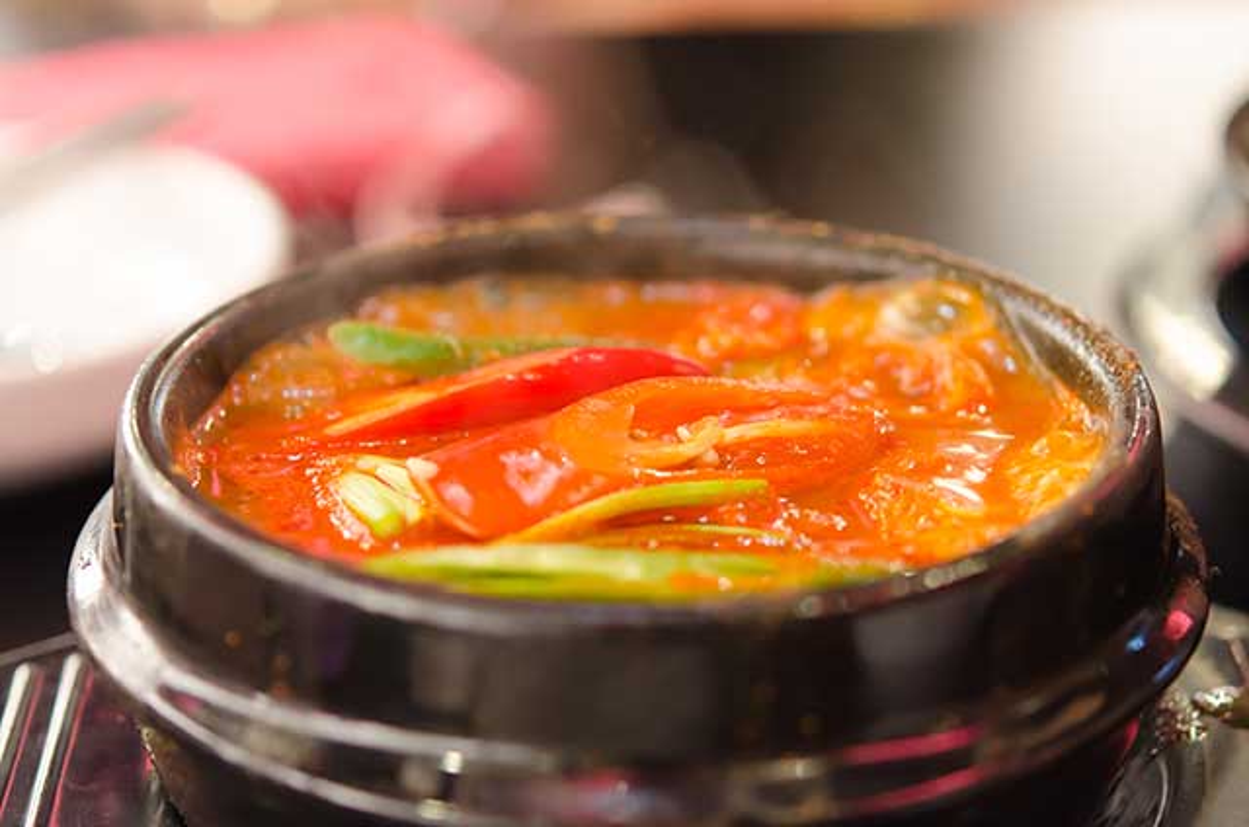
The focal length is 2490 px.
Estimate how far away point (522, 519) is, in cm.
37.3
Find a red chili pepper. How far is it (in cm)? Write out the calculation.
Pixel: (508, 391)
Endpoints: (328, 426), (695, 363)
Size in the image = √((695 - 328)² + (426 - 363)²) = 372 px
Real size ≈ 6.2 cm
Distance = focal length · real size / size in the image = 2490 · 6.2 / 372 = 41.5 cm
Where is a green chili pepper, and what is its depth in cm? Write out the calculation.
Pixel: (602, 572)
Endpoints: (363, 568), (886, 572)
Size in the image = √((886 - 363)² + (572 - 568)²) = 523 px
Real size ≈ 7.4 cm
Distance = focal length · real size / size in the image = 2490 · 7.4 / 523 = 35.2 cm
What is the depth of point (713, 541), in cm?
37.3
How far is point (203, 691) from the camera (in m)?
0.36
